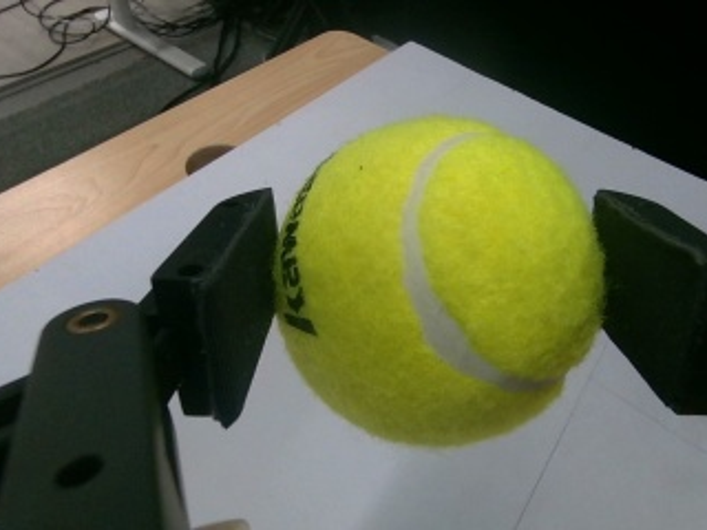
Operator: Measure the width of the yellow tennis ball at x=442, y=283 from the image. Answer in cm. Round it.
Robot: Somewhere near 7 centimeters.
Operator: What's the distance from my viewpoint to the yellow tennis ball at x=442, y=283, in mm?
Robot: Its depth is about 82 millimeters.
